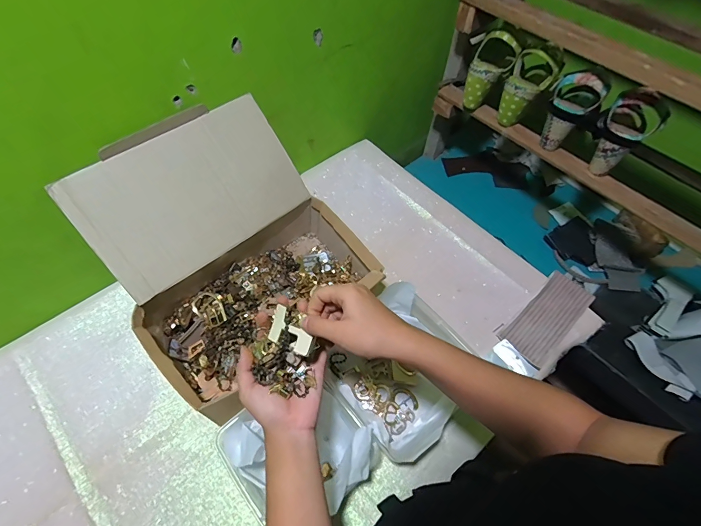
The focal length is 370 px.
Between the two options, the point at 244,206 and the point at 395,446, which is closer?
the point at 395,446

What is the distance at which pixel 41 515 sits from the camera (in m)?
0.474

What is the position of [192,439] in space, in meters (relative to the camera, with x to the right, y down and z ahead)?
(-0.226, 0.253, 0.529)

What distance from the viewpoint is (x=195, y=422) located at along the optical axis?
21.28 inches

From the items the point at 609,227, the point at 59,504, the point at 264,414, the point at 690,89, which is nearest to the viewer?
the point at 264,414

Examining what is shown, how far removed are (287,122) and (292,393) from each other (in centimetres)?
51.1

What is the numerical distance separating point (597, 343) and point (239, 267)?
2.424 ft

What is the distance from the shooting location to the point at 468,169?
105.7 centimetres

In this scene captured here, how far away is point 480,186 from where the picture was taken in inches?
40.28

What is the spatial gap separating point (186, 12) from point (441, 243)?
1.795 feet

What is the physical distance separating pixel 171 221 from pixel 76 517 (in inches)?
15.97

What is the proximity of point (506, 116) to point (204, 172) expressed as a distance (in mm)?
595

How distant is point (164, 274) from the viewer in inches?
21.20

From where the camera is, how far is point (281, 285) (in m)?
0.633

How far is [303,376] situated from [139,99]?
426mm

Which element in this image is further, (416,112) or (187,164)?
(416,112)

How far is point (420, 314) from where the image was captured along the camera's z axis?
25.13 inches

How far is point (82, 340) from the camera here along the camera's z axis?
1.955ft

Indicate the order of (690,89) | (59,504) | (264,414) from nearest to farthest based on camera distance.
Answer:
(264,414) < (59,504) < (690,89)

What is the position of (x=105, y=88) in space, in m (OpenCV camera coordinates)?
(-0.312, -0.223, 0.470)

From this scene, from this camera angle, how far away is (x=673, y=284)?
827mm

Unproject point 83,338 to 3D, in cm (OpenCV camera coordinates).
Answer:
(-43.2, 12.3, 59.7)

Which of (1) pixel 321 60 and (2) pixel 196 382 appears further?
(1) pixel 321 60
